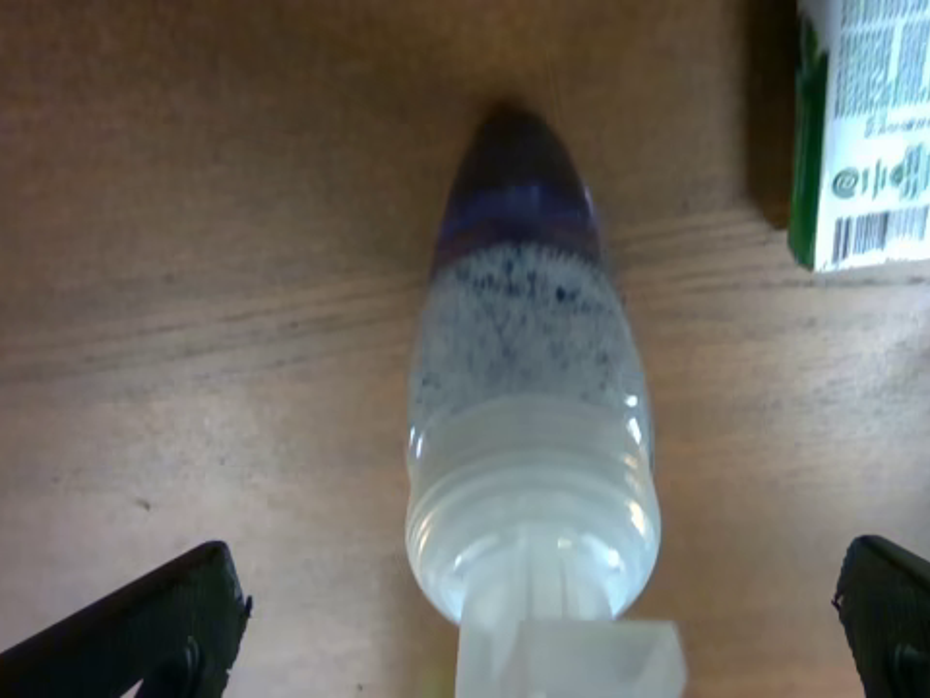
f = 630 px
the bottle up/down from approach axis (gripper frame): Up 1 centimeter
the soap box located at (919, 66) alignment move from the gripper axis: Right 9 centimeters, up 7 centimeters
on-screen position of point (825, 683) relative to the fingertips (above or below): Below
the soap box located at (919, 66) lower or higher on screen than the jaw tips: Higher
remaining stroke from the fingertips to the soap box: 10 centimeters
